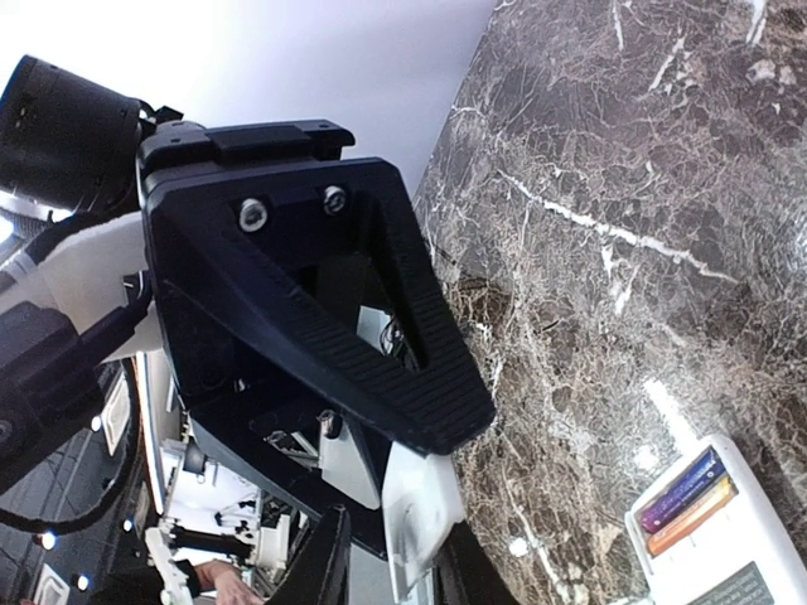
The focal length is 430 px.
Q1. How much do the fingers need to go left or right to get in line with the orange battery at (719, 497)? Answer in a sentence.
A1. The horizontal offset in the image from the tool tip to the orange battery at (719, 497) is 11.0cm right.

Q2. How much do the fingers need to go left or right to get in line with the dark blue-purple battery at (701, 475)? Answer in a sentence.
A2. The horizontal offset in the image from the tool tip to the dark blue-purple battery at (701, 475) is 10.9cm right.

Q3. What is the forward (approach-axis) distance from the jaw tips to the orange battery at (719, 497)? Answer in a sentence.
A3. Along where the gripper points, the separation between its tips and the orange battery at (719, 497) is 0.6cm.

